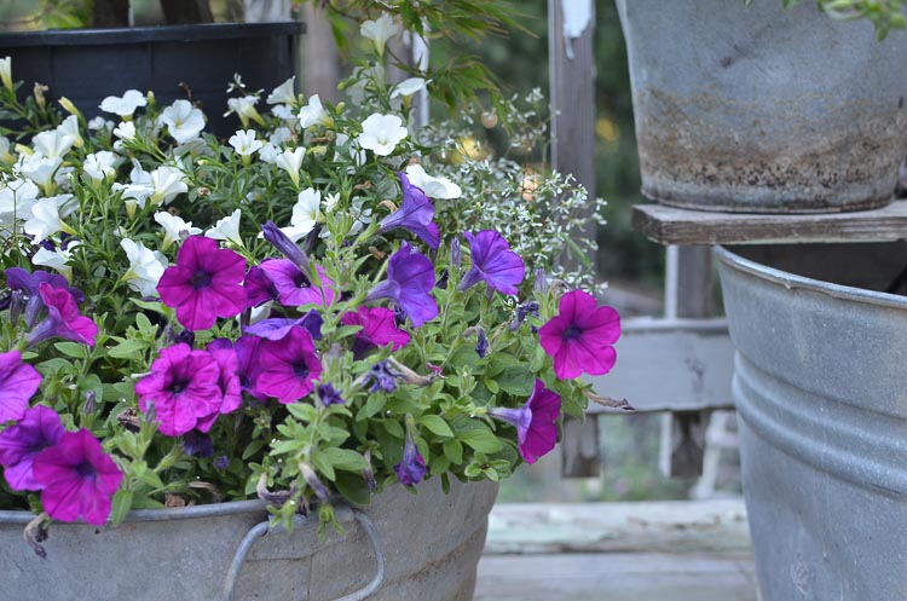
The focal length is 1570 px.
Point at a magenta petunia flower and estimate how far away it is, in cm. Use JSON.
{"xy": [203, 283], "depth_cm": 111.8}
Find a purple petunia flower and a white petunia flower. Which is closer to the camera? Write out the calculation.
Purple petunia flower: at (76, 479), depth ≈ 103.4 cm
White petunia flower: at (143, 267), depth ≈ 119.0 cm
Depths: 103.4 < 119.0
Answer: purple petunia flower
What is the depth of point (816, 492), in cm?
137.4
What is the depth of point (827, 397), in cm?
133.1
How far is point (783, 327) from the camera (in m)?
1.365
